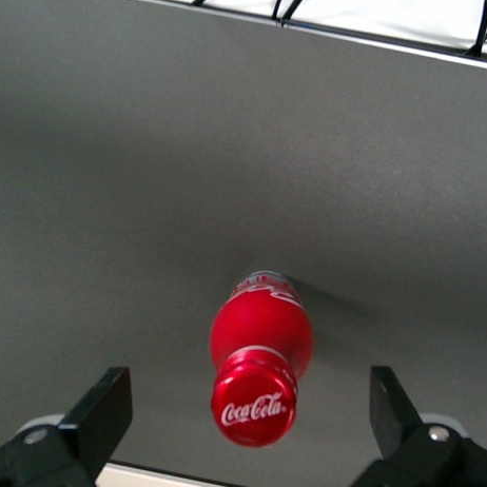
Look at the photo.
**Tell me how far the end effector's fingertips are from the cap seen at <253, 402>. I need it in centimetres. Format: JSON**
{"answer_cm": 1.7}

